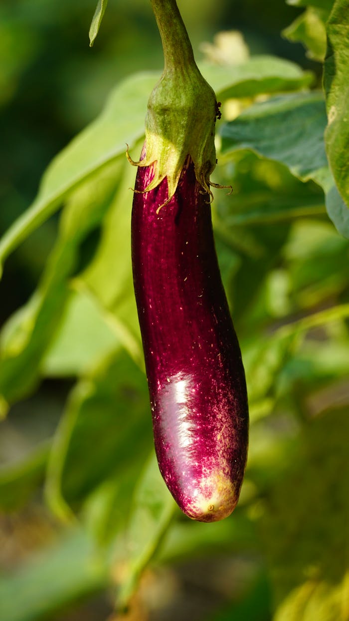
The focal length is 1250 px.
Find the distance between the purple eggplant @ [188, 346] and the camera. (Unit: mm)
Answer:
532 mm from the camera.
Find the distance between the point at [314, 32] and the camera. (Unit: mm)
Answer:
728 mm from the camera.
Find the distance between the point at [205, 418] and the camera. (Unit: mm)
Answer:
519 mm from the camera.
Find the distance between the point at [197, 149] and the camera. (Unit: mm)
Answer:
543 mm from the camera.
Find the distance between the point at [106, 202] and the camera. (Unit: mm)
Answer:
794 mm from the camera.
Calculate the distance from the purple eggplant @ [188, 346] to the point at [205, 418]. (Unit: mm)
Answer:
I'd say 33 mm.
